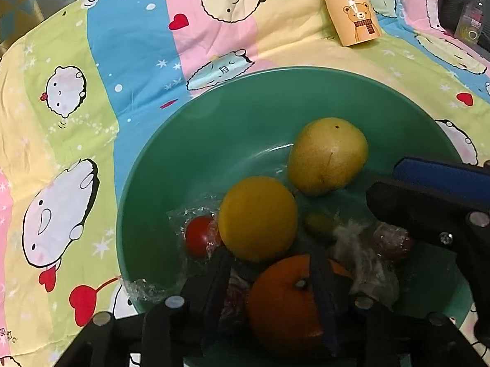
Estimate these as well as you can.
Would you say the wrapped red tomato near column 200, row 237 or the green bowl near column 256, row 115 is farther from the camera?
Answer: green bowl
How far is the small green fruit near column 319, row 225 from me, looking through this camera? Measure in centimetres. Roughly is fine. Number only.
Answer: 17
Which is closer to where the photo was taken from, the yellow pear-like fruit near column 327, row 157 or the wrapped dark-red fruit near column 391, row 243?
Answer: wrapped dark-red fruit
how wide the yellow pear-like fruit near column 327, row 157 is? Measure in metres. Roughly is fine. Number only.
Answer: 0.05
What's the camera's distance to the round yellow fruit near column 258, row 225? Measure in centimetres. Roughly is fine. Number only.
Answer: 15
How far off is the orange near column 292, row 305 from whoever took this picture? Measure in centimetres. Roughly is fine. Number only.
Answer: 11
